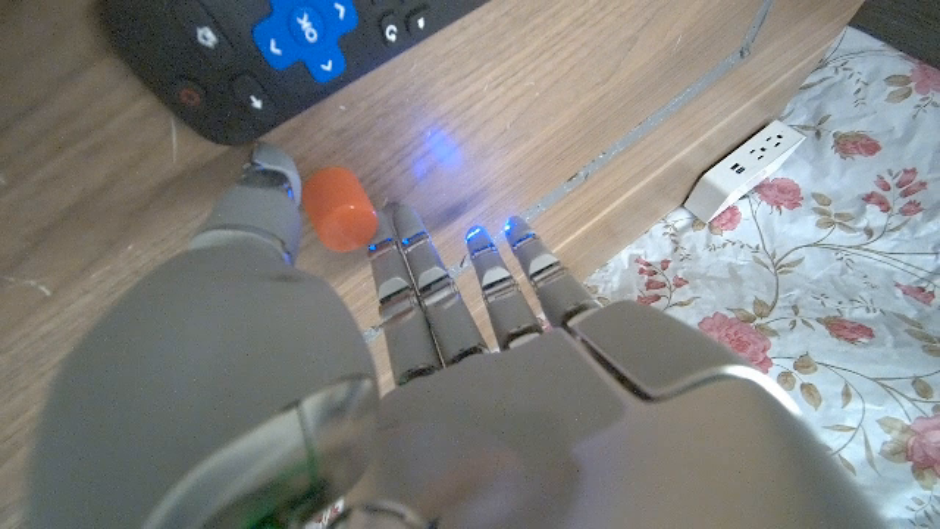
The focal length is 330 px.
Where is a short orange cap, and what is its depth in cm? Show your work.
Pixel: (341, 209)
Endpoints: (312, 222), (366, 195)
Span in pixels = √((366 − 312)² + (222 − 195)²) = 60 px
Physical span ≈ 2.4 cm
Depth = focal length × physical span ÷ span in pixels = 330 × 2.4 ÷ 60 = 13.2 cm
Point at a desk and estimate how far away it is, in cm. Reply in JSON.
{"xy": [632, 102], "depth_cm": 23.9}
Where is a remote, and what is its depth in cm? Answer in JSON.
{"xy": [279, 43], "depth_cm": 8.9}
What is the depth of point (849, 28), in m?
0.451
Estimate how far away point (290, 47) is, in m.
0.091
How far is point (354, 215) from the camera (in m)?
0.138
